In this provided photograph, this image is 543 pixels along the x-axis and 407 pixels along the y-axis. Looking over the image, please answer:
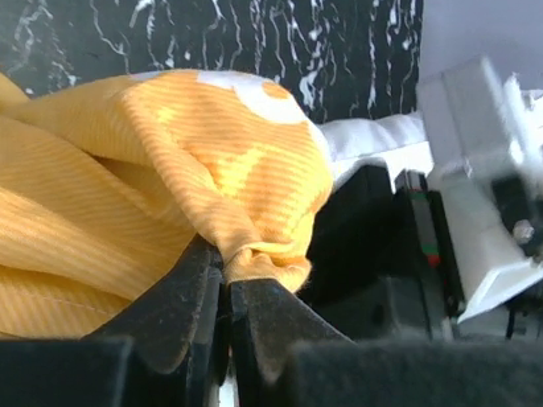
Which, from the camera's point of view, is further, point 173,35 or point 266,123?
point 173,35

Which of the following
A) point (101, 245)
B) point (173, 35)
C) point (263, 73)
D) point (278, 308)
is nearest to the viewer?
point (278, 308)

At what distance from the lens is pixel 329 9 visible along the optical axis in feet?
2.142

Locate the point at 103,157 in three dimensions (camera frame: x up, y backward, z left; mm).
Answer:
(13, -157, 47)

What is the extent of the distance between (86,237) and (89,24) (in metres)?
0.351

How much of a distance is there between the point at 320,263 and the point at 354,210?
1.24 inches

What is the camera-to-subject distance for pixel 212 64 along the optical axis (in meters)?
0.545

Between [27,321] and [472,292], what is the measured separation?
0.137m

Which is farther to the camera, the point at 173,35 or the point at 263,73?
the point at 263,73

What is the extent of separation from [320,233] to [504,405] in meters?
0.203

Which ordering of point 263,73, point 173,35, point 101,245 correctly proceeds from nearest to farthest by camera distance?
1. point 101,245
2. point 173,35
3. point 263,73

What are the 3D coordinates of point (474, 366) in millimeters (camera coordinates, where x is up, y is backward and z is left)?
(-9, -34, -12)

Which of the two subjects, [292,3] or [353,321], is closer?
[353,321]

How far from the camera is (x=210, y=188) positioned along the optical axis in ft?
0.450

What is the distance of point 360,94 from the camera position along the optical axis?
2.369 feet

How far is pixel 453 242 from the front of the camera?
7.73 inches

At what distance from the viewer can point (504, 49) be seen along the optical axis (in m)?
0.766

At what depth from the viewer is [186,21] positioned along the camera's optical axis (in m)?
0.514

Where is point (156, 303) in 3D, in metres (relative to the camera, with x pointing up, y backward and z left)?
(-0.016, -0.091, 0.018)

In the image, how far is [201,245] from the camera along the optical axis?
12.5 centimetres

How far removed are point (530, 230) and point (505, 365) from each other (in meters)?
0.148

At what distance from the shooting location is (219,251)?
0.122 m

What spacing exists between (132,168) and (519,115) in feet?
0.367
